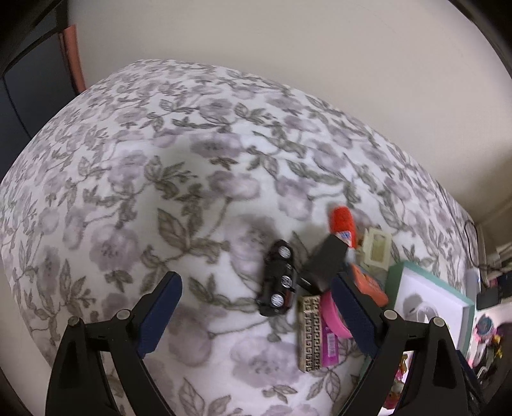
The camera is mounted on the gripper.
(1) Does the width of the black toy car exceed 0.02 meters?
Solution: yes
